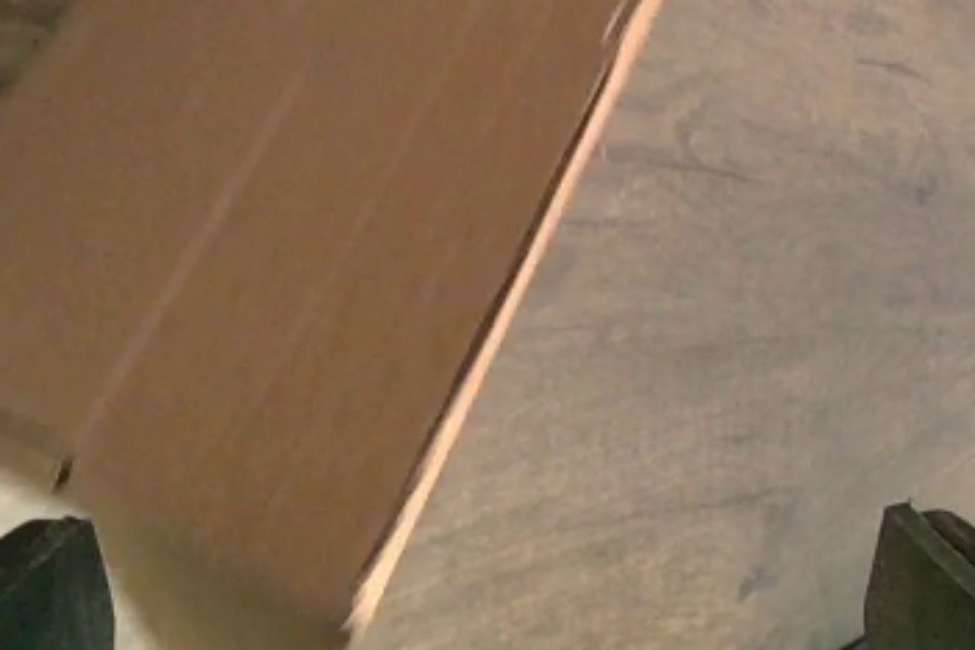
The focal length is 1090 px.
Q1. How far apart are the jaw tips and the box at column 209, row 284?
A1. 52 millimeters

